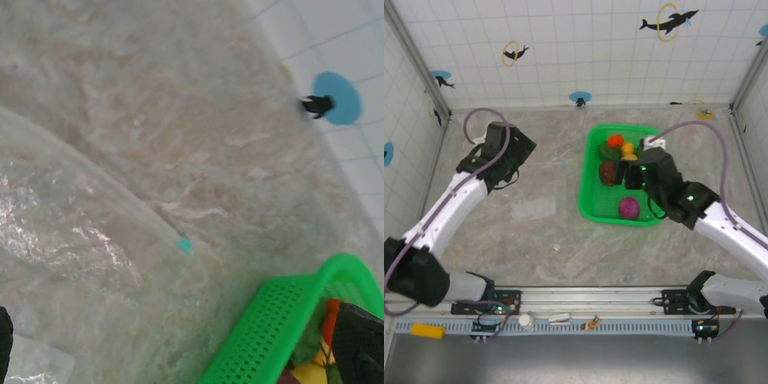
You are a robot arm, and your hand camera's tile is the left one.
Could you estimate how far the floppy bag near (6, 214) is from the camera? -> 25.2 cm
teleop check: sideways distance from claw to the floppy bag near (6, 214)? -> left 12.4 cm
